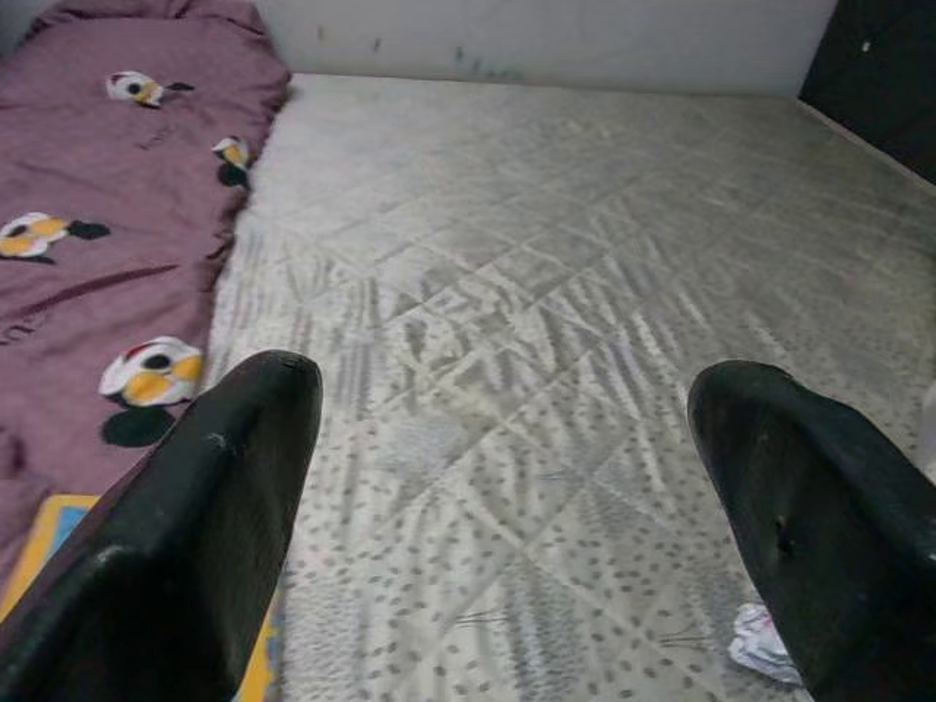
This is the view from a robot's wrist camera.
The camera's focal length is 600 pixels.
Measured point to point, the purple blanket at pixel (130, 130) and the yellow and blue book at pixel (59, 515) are 73.2 centimeters apart.
